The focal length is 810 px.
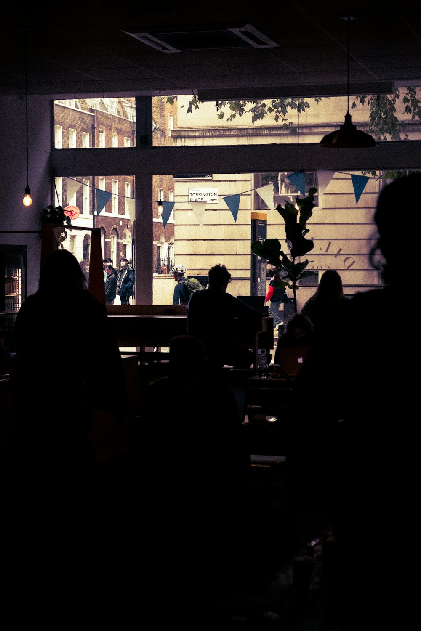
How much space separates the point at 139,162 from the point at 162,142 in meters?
0.40

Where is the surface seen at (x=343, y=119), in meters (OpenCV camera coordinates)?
(1.64, -2.42, 9.96)

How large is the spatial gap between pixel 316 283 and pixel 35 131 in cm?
420

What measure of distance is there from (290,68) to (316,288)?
3.43 metres

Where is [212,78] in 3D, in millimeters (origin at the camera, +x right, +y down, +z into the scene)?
(19, -2375, 8078)

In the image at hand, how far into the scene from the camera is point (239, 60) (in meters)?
7.26

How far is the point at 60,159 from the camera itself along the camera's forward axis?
11.0 meters

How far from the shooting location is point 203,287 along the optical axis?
10.8 metres

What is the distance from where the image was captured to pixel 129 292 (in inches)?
428

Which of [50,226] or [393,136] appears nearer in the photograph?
[50,226]

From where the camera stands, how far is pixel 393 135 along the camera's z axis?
990 cm

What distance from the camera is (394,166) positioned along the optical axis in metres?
9.94

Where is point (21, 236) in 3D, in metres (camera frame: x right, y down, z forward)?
(-2.40, -1.00, 10.23)

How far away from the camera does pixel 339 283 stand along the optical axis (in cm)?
569

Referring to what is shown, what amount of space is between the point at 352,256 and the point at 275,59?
3.51 m

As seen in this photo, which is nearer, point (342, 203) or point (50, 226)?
point (50, 226)

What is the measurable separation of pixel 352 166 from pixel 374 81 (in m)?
1.65

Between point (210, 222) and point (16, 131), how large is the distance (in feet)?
8.93

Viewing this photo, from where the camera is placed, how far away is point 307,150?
1016 cm

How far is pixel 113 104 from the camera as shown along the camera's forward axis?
10.7m

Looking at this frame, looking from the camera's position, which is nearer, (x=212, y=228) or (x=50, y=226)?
(x=50, y=226)
